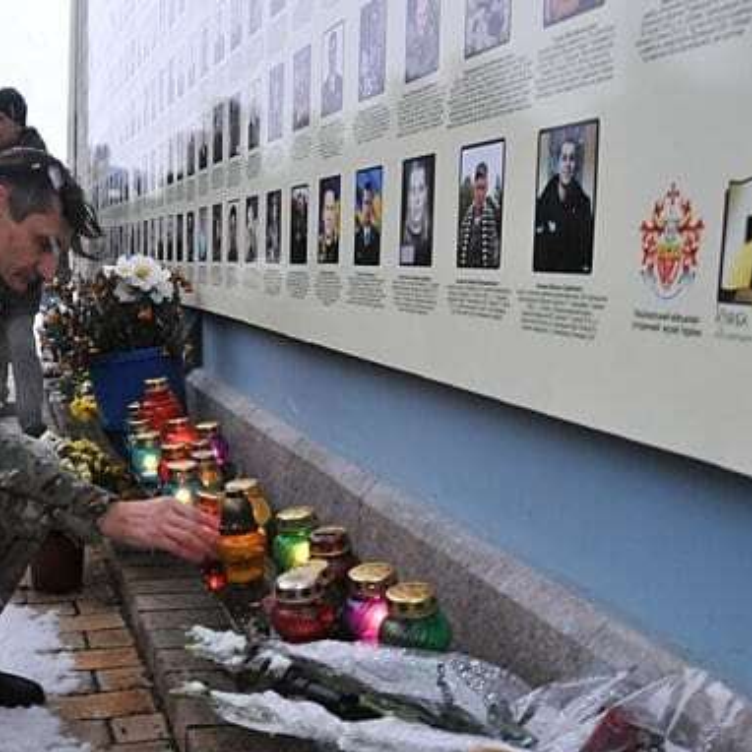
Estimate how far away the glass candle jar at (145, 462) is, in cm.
385.7
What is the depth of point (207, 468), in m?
3.199
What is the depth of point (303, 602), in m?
2.328
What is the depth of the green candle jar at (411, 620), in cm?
216.2
